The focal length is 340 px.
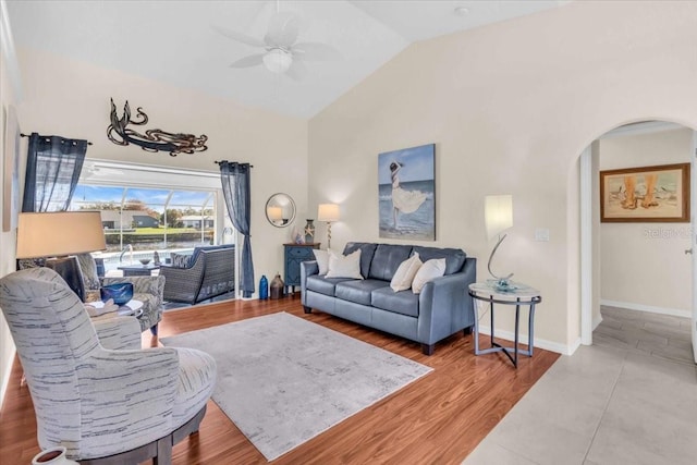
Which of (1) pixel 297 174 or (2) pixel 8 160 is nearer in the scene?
(2) pixel 8 160

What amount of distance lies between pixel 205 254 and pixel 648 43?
5617 millimetres

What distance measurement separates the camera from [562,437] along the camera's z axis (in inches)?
81.0

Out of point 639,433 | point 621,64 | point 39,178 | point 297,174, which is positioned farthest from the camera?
point 297,174

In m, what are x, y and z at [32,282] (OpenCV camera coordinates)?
(-1.25, 0.20, 1.35)

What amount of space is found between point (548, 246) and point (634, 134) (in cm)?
254

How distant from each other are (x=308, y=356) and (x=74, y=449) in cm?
194

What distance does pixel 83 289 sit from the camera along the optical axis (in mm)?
2719

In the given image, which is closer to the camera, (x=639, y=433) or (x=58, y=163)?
(x=639, y=433)

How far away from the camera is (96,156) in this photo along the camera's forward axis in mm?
4016

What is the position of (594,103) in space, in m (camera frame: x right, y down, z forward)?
(2.24, -1.17, 3.11)

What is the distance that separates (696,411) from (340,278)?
336 cm

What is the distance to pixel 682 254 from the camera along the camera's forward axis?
443 centimetres

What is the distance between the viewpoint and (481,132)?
3.87 m

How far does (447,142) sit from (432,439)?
3270 mm

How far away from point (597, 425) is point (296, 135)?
5430 millimetres

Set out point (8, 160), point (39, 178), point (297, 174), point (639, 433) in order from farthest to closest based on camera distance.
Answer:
point (297, 174)
point (39, 178)
point (8, 160)
point (639, 433)

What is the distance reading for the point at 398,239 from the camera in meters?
4.73

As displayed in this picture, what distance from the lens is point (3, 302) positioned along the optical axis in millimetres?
1360

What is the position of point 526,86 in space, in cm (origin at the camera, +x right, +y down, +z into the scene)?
(184, -151, 352)

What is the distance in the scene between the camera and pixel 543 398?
98.4 inches

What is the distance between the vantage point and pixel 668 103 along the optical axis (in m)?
2.77
